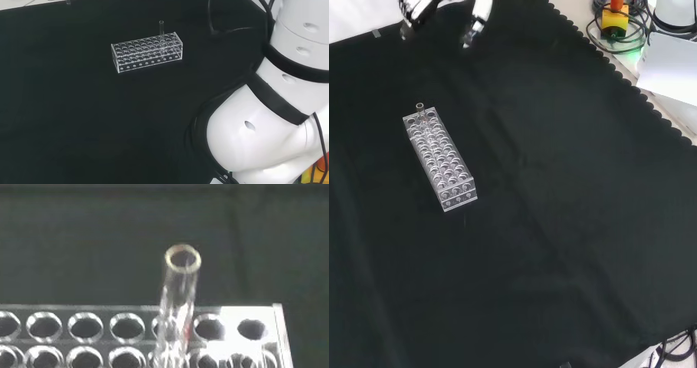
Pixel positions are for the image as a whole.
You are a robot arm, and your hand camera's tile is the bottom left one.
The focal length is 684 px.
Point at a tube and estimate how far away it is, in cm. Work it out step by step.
Position in the image: (174, 341)
Edges: (156, 338), (188, 342)
Span in the image = sqrt((188 - 156)^2 + (342 - 338)^2) = 32 px
Real span ≈ 1.7 cm
Distance from the camera = focal length * real span / span in the image = 684 * 1.7 / 32 = 36.3 cm
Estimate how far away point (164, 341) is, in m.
0.36
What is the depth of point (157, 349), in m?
0.37
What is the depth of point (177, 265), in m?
0.32
